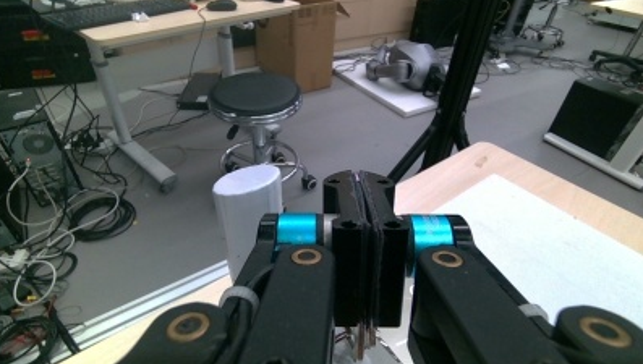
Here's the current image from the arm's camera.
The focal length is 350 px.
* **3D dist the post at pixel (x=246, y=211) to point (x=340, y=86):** 238.3 centimeters.
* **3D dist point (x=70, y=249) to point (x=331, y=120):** 136.6 centimeters.
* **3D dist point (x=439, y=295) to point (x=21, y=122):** 155.9 centimeters.
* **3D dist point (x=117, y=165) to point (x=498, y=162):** 155.0 centimeters.
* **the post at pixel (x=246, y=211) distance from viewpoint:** 10.0 centimeters.
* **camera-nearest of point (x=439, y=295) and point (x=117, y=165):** Point (x=439, y=295).
